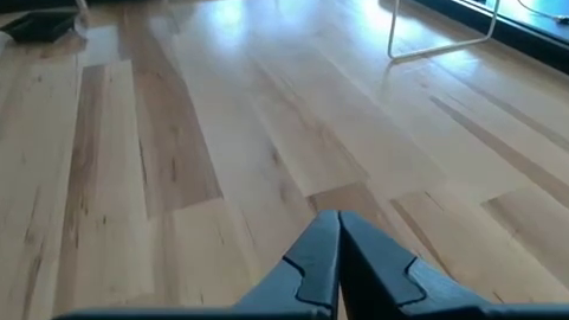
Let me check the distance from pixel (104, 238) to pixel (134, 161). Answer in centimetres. About 6.6 cm
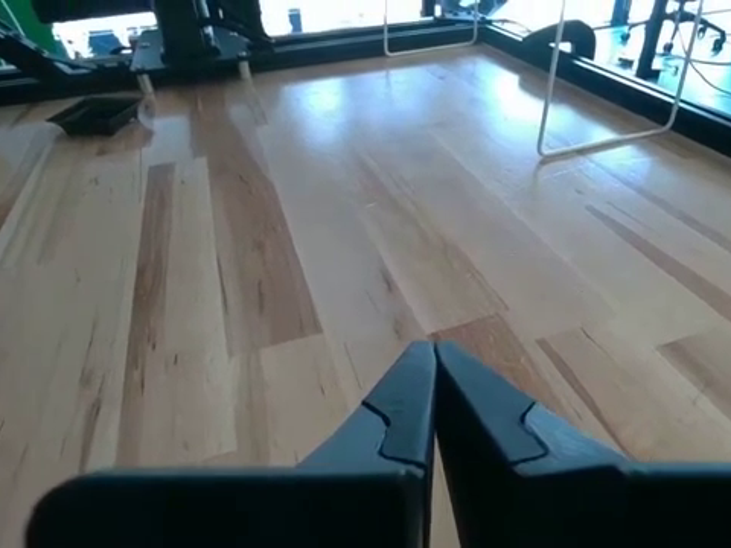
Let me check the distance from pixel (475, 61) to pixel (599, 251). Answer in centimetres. About 39.0 cm
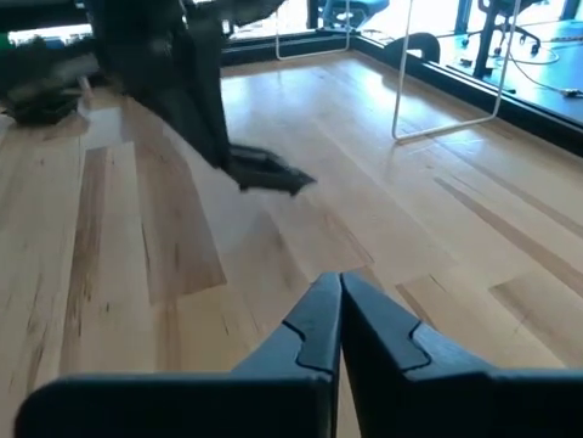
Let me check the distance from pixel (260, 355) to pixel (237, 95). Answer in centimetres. About 47.5 cm
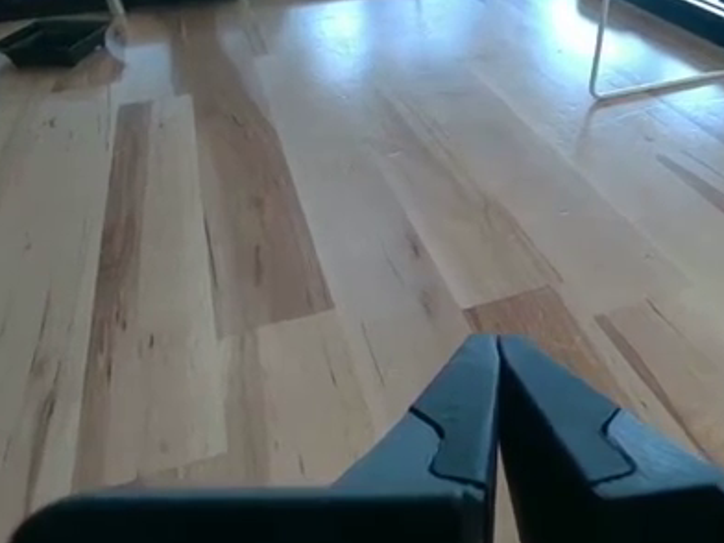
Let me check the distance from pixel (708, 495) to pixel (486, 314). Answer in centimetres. About 18.7 cm
